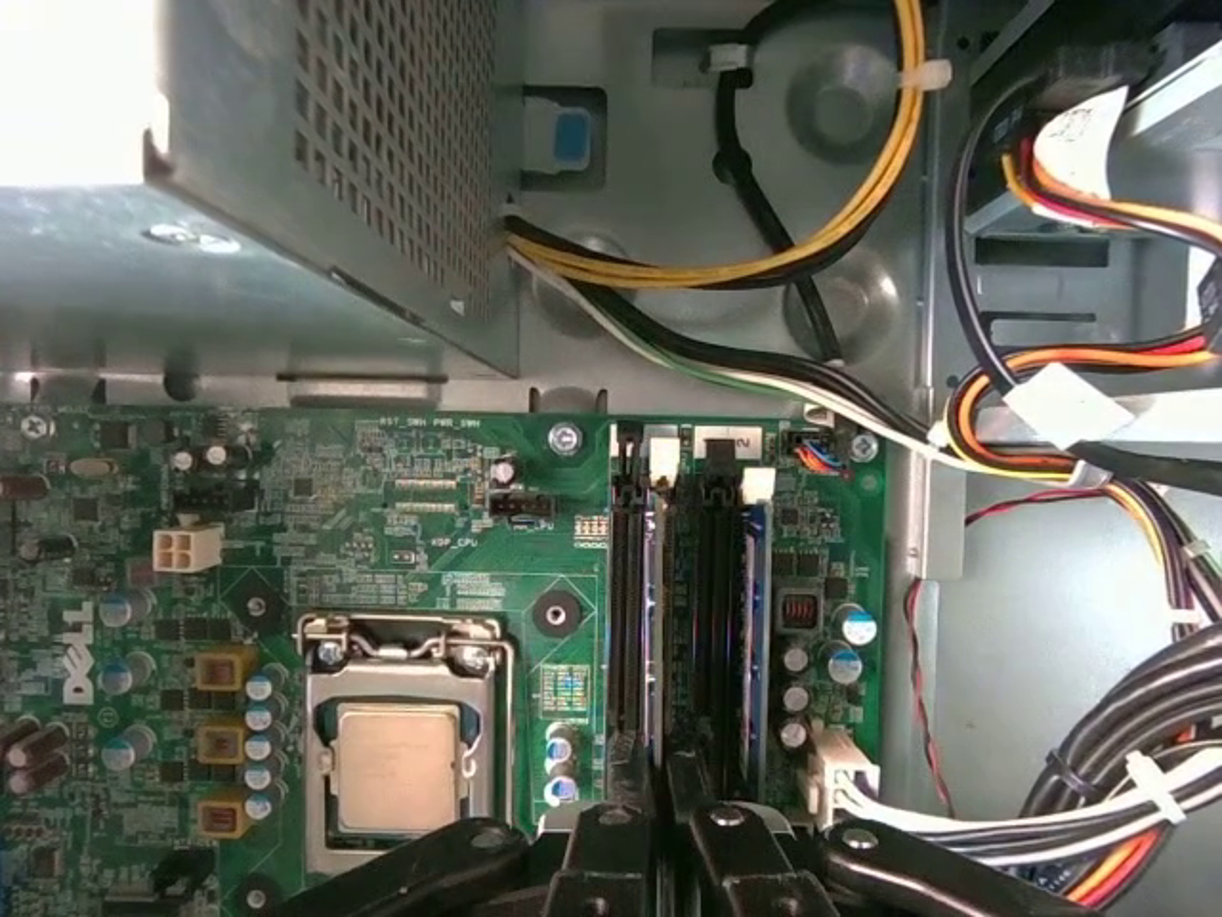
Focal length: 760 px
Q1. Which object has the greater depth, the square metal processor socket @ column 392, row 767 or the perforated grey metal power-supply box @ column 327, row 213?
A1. the square metal processor socket

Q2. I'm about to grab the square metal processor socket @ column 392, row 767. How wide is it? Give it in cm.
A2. 3 centimeters

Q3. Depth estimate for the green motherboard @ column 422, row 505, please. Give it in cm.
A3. 19 centimeters

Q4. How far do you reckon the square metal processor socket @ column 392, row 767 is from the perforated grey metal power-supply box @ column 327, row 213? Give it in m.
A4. 0.15 meters

